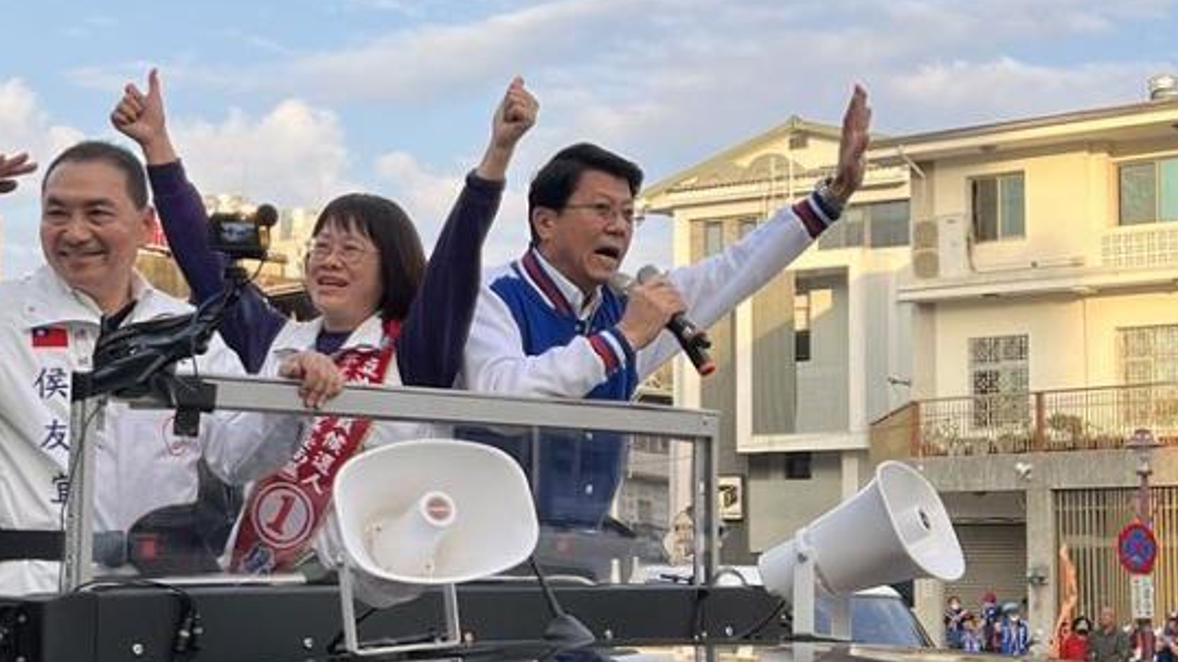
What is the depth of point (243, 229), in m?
4.14
